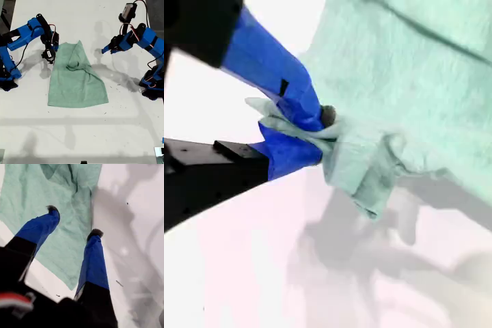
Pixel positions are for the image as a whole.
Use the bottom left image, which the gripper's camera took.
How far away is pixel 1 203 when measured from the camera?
1.421 feet

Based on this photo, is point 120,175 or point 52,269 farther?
point 52,269

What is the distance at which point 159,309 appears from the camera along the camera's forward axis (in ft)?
0.991

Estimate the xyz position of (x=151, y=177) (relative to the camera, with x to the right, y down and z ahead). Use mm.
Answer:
(102, -100, 243)

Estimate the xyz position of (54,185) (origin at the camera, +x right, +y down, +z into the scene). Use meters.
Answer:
(-0.054, -0.118, 0.330)

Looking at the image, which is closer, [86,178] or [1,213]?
[86,178]

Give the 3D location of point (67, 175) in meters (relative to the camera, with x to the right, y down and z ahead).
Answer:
(-0.026, -0.127, 0.303)

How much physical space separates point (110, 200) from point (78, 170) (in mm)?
79

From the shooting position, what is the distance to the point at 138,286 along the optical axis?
1.007ft

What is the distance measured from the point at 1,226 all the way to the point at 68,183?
0.824 ft

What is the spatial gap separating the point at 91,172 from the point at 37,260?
24.8cm

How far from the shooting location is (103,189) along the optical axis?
28.3cm

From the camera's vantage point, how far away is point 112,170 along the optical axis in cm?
26.5

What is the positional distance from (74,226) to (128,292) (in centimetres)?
16.7

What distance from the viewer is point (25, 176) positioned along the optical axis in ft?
1.178

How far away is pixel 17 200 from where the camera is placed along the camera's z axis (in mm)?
397

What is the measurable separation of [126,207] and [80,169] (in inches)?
4.08

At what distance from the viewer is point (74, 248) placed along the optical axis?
341 mm

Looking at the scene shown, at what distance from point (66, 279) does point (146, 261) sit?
18.3 centimetres

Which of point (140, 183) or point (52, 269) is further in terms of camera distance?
point (52, 269)

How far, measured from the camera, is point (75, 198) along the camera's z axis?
1.038ft
